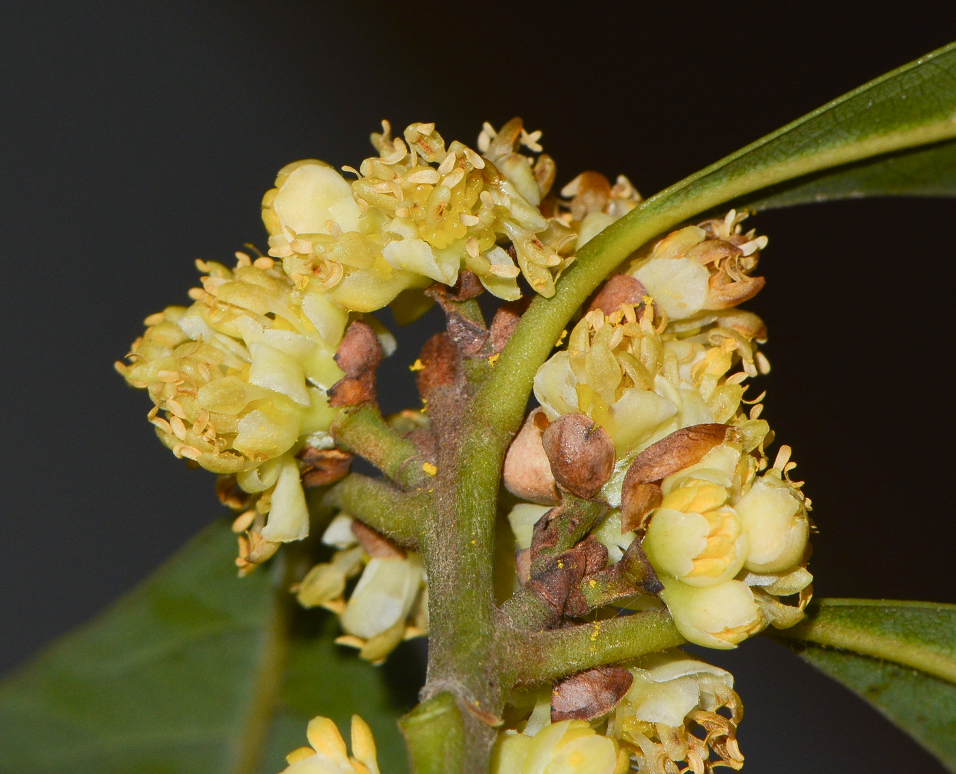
Not the length, the width: how wide is the inflorescence in cm? Tell me briefly.
=> Roughly 2.8 cm.
